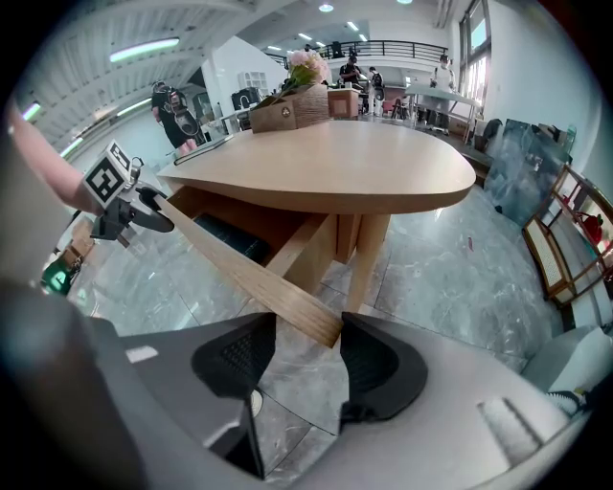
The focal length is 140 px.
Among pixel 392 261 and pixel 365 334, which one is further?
pixel 392 261

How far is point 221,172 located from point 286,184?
0.10 metres

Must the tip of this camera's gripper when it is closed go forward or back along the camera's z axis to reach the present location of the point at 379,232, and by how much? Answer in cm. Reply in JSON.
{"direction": "forward", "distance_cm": 5.7}

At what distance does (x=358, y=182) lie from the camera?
8.4 centimetres

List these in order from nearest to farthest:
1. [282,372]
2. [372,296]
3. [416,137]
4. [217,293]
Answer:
[416,137] < [282,372] < [372,296] < [217,293]

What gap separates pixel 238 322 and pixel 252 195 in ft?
0.28

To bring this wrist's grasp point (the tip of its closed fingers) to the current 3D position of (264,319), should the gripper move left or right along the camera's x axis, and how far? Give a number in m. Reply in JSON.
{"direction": "left", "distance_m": 0.020}

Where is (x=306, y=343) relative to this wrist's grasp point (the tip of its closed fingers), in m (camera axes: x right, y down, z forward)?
(-0.001, 0.252, 0.277)

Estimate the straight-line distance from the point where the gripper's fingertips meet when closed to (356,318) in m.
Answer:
0.05

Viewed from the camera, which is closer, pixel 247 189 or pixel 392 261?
pixel 247 189

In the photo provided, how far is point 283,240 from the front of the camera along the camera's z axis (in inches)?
6.27

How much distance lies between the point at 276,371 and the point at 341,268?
16.32 inches

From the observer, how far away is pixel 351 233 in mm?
148

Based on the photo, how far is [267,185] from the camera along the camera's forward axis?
0.310 ft

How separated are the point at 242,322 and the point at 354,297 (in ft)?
0.82

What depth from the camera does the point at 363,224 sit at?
0.529 feet

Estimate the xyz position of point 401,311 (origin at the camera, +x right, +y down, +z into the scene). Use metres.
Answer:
(0.310, 0.231, 0.403)

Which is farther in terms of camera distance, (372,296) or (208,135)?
(208,135)

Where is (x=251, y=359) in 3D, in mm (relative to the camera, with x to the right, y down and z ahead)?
(-31, 64, 63)

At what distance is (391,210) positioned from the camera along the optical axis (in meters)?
0.08

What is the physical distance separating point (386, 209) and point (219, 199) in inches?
10.71

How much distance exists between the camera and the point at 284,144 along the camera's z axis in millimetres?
178

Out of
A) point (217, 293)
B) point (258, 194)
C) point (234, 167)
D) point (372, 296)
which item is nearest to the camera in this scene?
point (258, 194)

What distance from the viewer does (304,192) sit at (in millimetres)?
83

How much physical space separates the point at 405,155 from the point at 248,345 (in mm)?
202

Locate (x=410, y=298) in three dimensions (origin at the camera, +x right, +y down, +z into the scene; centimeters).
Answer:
(35.8, 19.7, 42.6)

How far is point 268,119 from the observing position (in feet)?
1.04
